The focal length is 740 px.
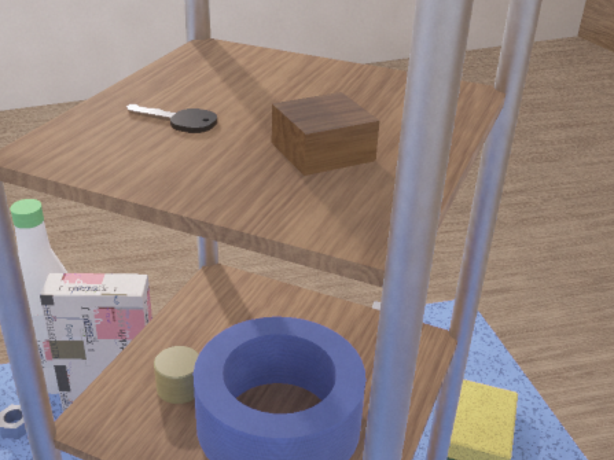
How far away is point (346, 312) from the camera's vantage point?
62.6 cm

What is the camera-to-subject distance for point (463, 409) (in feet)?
2.608

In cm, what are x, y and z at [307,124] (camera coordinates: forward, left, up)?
(38.1, 0.0, 5.4)

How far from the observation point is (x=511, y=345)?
1.990 m

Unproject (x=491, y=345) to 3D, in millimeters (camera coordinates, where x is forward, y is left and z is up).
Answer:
(932, -228, -143)

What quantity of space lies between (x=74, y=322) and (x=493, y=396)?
17.80 inches

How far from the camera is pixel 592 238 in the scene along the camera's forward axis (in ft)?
8.040

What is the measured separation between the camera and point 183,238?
236.1 cm

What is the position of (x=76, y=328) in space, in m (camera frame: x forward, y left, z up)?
(0.737, 0.233, -0.100)

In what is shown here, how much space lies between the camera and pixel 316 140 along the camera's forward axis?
1.235 feet

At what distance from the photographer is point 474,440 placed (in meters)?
0.760

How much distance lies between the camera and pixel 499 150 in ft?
1.670

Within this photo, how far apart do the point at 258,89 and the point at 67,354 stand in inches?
16.31

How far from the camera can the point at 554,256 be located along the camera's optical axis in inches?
92.71

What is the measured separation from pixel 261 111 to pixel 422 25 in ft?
0.696
